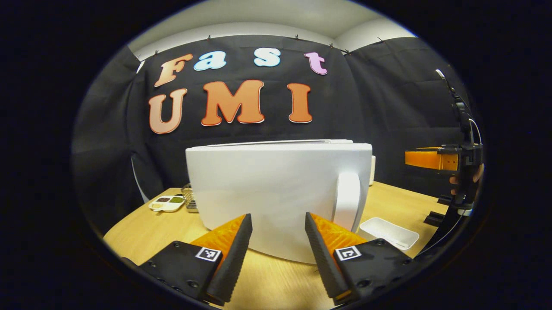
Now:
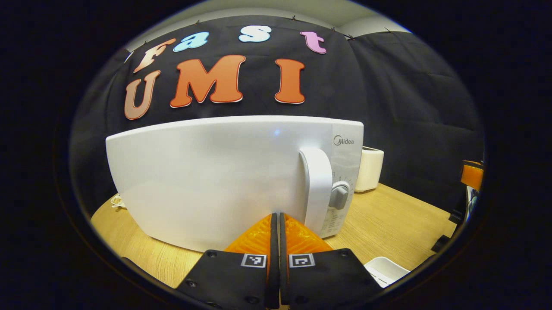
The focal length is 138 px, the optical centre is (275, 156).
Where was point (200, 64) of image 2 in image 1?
[225, 87]
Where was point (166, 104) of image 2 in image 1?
[197, 122]
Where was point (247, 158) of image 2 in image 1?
[303, 160]
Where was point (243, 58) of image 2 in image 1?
[262, 84]
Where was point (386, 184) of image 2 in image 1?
[382, 182]
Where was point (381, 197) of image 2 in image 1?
[378, 188]
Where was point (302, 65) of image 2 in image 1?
[308, 88]
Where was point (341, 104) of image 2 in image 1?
[342, 120]
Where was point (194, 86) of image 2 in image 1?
[222, 107]
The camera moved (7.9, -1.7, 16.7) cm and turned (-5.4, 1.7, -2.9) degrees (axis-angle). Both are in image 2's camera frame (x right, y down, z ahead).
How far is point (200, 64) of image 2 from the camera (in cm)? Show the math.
Match in image 1: (225, 87)
Lens distortion: too large to triangulate
Depth ≈ 45.5 cm
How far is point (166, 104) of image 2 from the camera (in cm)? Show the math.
Match in image 1: (197, 122)
Lens distortion: too large to triangulate
Depth ≈ 47.2 cm
